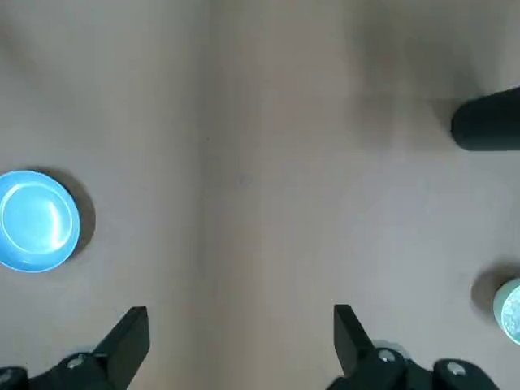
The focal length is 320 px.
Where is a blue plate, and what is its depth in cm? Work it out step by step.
Location: (38, 210)
Edge pixels: (40, 173), (40, 271)
Span in the image = 271 - 173 = 98 px
True span ≈ 19.6 cm
Distance = focal length * true span / span in the image = 320 * 19.6 / 98 = 64.0 cm
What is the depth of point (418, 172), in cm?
60.7
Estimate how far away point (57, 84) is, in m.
0.595
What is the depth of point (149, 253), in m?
0.631
